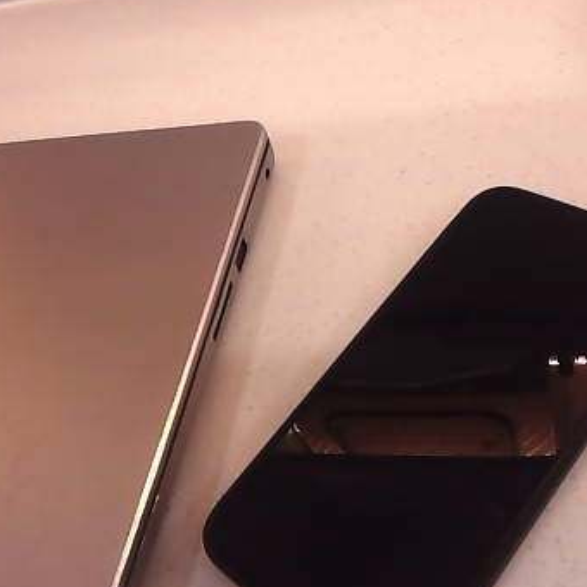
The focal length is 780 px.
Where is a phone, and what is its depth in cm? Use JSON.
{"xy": [378, 517], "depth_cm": 22.3}
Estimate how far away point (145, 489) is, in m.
0.235
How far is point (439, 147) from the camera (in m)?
0.323
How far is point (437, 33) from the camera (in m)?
0.369
